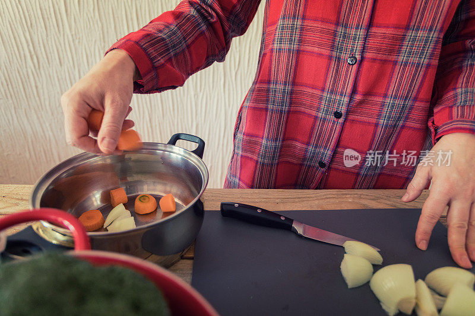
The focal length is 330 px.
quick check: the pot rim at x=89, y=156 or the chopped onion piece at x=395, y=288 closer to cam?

the chopped onion piece

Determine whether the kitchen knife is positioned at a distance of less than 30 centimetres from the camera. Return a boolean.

false

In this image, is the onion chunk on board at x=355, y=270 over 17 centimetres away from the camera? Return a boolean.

true

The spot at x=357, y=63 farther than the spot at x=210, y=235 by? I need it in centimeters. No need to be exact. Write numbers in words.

eight centimetres

